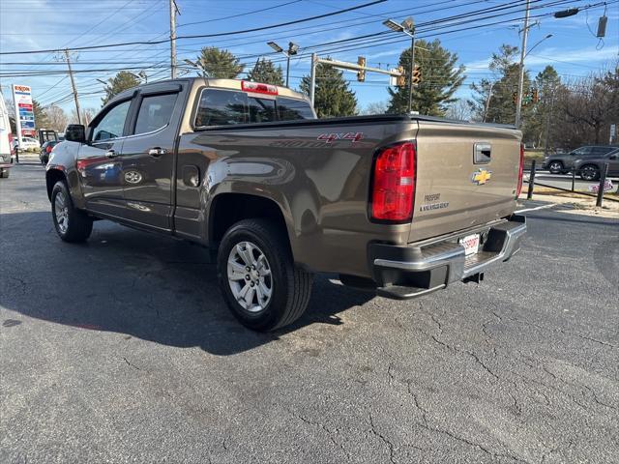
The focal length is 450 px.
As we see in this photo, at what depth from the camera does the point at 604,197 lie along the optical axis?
1278 centimetres

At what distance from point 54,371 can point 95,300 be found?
1332 millimetres

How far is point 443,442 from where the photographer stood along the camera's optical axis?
2305 mm

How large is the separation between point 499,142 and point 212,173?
230 centimetres

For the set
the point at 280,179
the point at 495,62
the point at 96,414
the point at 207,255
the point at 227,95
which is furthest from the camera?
the point at 495,62

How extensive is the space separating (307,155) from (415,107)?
180 ft

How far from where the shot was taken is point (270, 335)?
11.5ft

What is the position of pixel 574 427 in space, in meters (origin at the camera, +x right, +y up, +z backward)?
(1.42, -1.05, -2.42)

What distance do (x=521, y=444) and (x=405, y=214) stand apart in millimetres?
1347

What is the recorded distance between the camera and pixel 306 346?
335cm

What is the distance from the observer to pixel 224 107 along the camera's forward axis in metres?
4.54

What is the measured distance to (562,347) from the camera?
3.36 meters

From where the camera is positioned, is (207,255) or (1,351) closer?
(1,351)

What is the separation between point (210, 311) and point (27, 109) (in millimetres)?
53067

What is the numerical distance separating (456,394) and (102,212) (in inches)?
179

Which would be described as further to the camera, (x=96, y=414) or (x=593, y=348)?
(x=593, y=348)

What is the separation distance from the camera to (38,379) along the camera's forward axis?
2859mm

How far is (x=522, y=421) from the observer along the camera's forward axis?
2475 mm

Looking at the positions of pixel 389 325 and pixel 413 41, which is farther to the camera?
pixel 413 41

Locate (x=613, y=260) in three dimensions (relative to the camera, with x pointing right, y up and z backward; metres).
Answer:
(3.95, -0.37, -5.85)

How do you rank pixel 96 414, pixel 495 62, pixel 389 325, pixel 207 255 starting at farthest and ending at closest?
pixel 495 62, pixel 207 255, pixel 389 325, pixel 96 414

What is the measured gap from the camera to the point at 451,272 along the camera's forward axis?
2.83m

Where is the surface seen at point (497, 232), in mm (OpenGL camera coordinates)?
(1500, -4, -3590)
